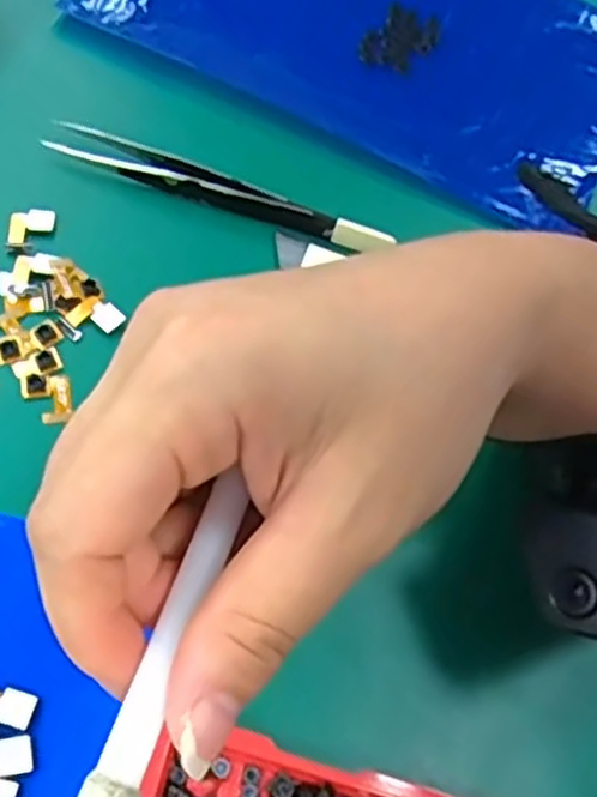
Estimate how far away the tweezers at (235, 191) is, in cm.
30.4
